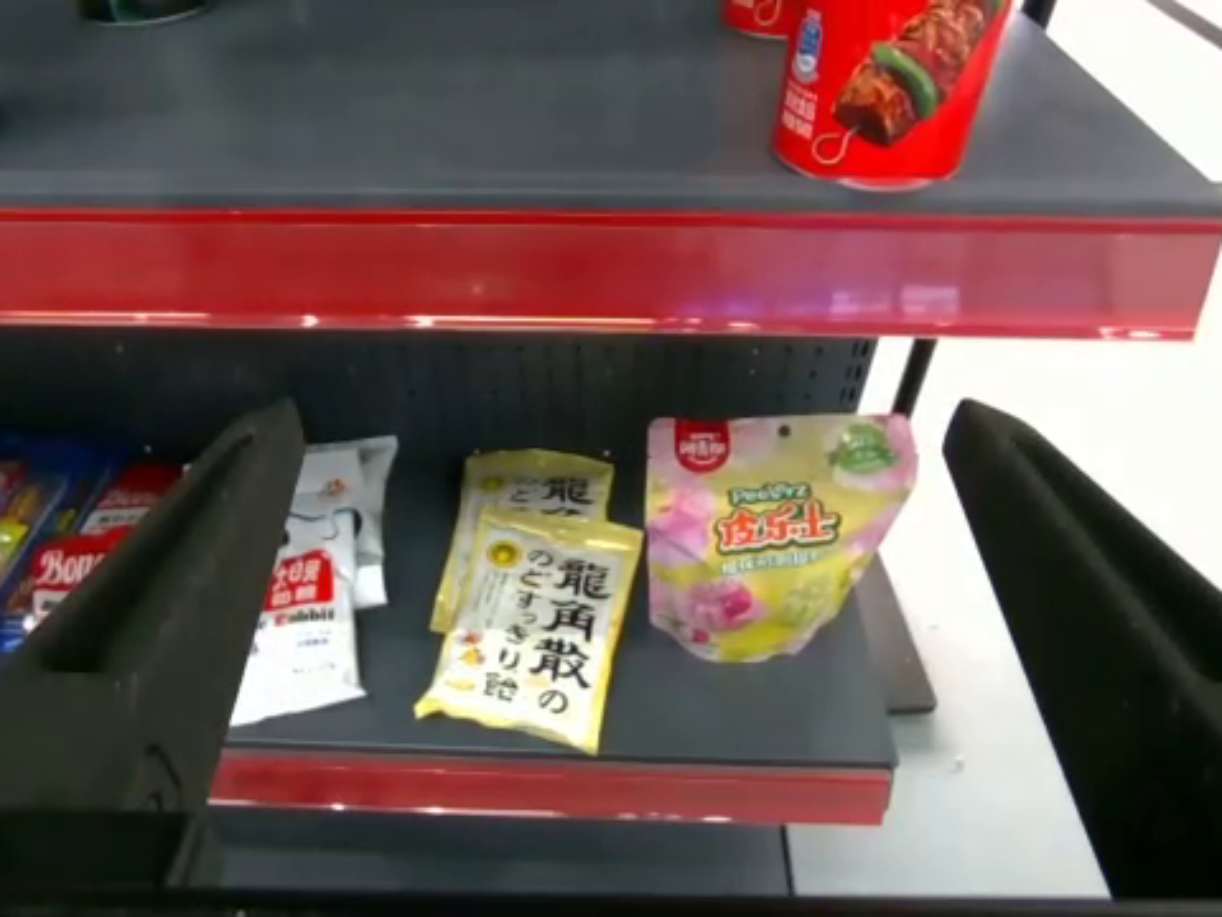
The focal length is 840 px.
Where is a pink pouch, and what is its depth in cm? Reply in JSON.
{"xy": [775, 536], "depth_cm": 55.8}
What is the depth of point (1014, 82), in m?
0.342
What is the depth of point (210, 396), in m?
0.753
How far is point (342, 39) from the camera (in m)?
0.412
